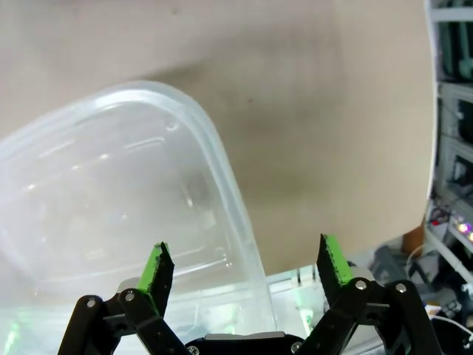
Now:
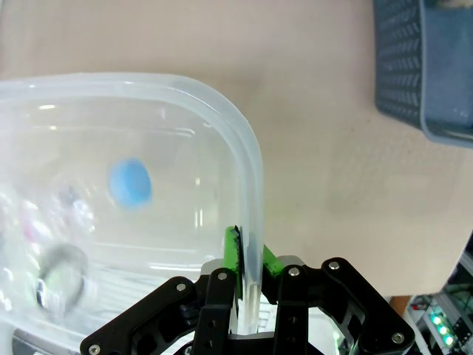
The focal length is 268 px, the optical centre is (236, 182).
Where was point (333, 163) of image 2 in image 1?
[52, 103]
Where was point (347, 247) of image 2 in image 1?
[162, 217]
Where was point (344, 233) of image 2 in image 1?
[137, 198]
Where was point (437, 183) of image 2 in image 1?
[282, 35]
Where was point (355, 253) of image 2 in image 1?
[183, 222]
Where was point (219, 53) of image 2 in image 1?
out of view
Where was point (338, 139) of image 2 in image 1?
[40, 67]
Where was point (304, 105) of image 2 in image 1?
out of view
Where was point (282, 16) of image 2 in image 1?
out of view
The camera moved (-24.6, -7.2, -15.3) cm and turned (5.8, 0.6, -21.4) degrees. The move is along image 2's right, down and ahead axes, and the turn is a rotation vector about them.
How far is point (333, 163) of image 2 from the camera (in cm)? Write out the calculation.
In image 1: (52, 103)
Lens distortion: too large to triangulate
Estimated depth ≈ 33.4 cm
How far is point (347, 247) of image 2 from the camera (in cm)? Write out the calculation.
In image 1: (162, 217)
Lens distortion: too large to triangulate
Estimated depth ≈ 37.6 cm
